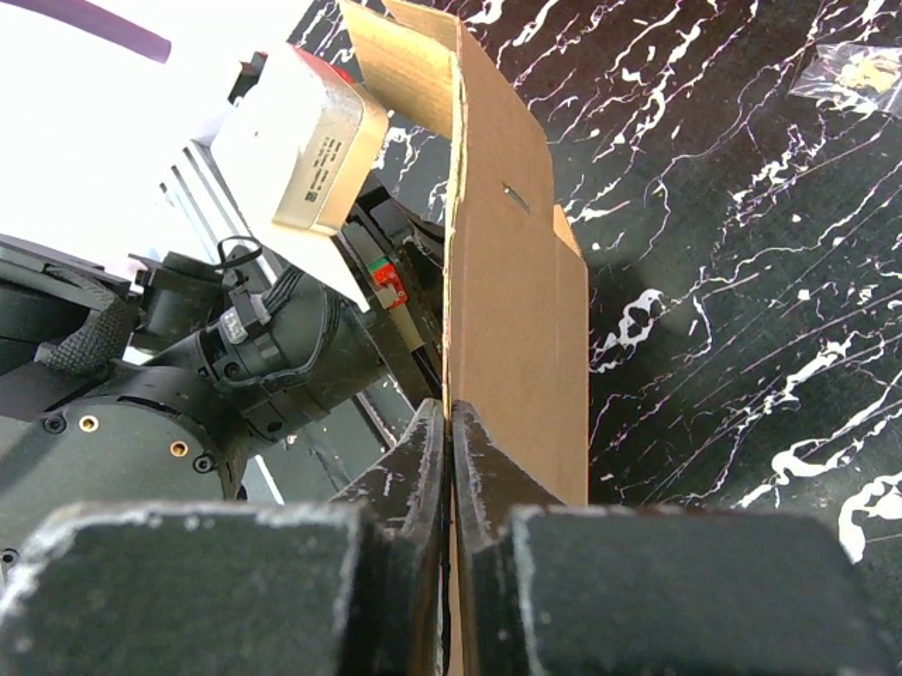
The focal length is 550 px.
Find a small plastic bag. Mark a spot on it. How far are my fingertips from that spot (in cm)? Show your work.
Where the fingertips would meet: at (449, 416), depth ≈ 14.9 cm
Small plastic bag: at (853, 76), depth ≈ 33.1 cm
Ahead = object depth - fingertip depth = 33.1 - 14.9 = 18.2 cm
Right of the fingertips ≈ 24.3 cm
Down from the fingertips ≈ -18.2 cm
Distance = √(ahead² + right² + down²) = √(18.2² + 24.3² + (-18.2)²) = 35.4 cm
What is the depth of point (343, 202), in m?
0.18
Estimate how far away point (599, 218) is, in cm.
40.5
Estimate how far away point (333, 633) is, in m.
0.03
